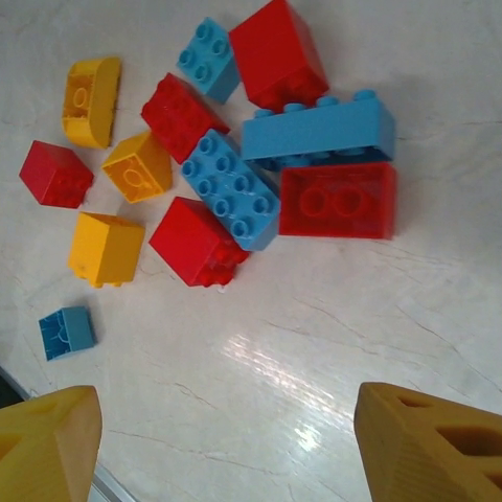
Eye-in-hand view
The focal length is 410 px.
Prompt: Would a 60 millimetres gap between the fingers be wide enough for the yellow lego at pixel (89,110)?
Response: yes

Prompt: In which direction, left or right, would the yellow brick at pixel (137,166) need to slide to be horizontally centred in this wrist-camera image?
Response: right

